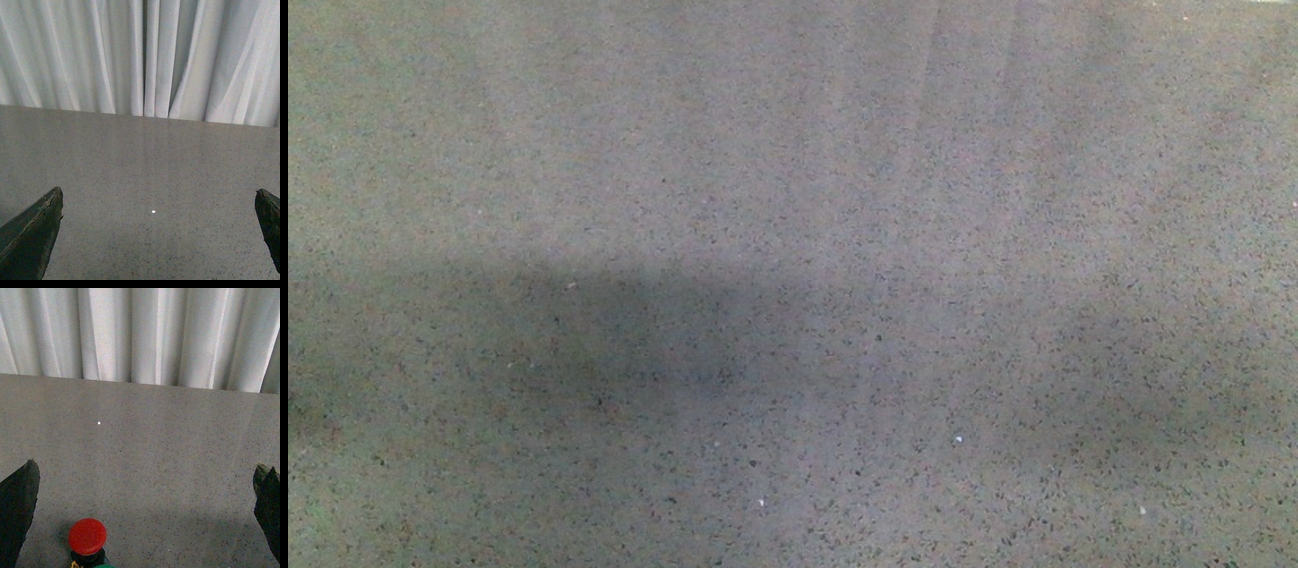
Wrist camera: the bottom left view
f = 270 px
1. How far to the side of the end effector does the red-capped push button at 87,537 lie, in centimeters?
Estimate: 4.2 centimeters left.
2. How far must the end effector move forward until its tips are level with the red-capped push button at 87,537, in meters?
0.089 meters along the approach axis.
